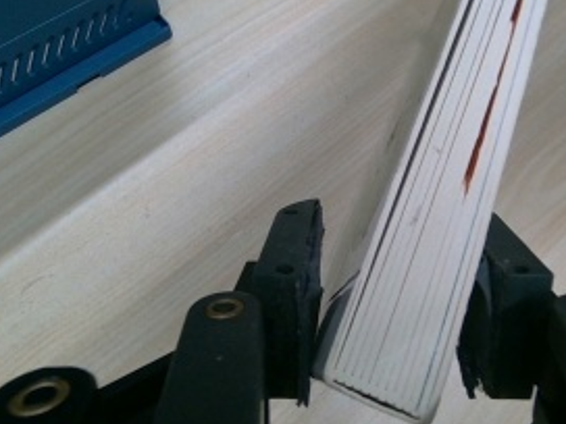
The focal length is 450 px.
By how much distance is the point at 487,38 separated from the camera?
9.3cm

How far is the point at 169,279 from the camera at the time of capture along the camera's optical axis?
0.184 metres

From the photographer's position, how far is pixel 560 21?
0.801 ft

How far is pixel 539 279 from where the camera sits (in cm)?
7.3

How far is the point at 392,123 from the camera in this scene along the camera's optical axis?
206mm

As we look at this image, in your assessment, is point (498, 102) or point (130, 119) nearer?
point (498, 102)

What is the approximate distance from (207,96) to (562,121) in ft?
0.602

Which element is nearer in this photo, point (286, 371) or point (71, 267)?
point (286, 371)

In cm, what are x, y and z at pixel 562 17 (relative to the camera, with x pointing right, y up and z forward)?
(16.4, 11.5, 24.5)

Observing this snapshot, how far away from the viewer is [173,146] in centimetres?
20.1

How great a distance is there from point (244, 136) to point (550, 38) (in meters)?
0.184

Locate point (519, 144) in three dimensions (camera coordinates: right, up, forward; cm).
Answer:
(12.1, 3.5, 21.7)

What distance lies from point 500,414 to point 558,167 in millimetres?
126

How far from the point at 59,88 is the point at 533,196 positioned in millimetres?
219

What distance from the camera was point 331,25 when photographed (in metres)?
0.228

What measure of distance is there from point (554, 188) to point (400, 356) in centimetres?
18.3

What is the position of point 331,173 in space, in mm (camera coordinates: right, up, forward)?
(23, 17, 204)

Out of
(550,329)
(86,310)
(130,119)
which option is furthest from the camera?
(130,119)

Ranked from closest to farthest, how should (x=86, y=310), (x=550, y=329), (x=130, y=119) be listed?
(x=550, y=329)
(x=86, y=310)
(x=130, y=119)

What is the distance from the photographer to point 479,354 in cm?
8.1

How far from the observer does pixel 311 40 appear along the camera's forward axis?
224 millimetres

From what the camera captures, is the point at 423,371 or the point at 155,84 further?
the point at 155,84

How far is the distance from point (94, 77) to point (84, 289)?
91 millimetres
